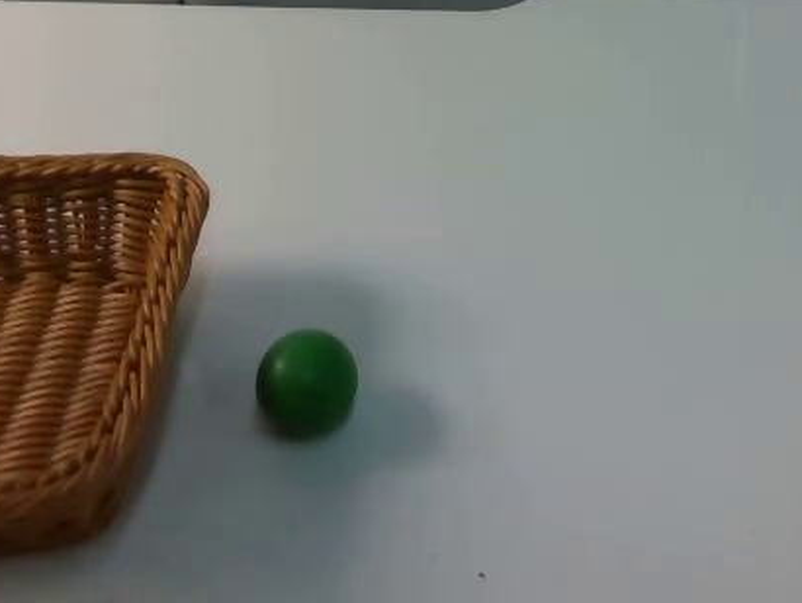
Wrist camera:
### Give me the width of the ball, please.
A: 9.1 centimeters
B: 4.4 centimeters
B

### Depth of the ball from the viewer?
A: 50.1 centimeters
B: 109.3 centimeters
C: 22.9 centimeters
D: 10.5 centimeters
A

### The basket is how far from the camera?
A: 55.2 centimeters
B: 467.2 centimeters
C: 112.5 centimeters
D: 229.3 centimeters
A

### Depth reading at the table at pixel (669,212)?
A: 62.2 centimeters
B: 31.2 centimeters
A

